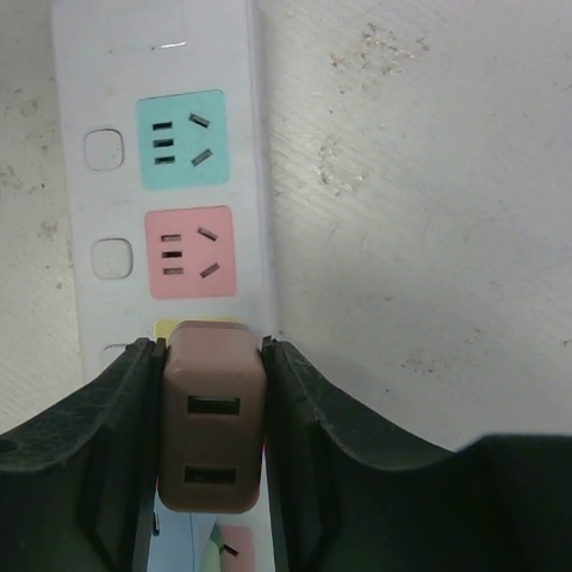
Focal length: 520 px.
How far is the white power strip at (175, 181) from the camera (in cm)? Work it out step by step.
Actual span ≈ 7.8 cm
Opposite edges: (68, 190), (267, 174)
Apparent span = √((267 - 68)² + (190 - 174)²) = 200 px
Depth = focal length × actual span / apparent span = 520 × 7.8 / 200 = 20.3 cm
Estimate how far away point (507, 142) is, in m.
0.20
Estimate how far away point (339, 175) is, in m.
0.21
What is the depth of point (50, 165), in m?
0.23
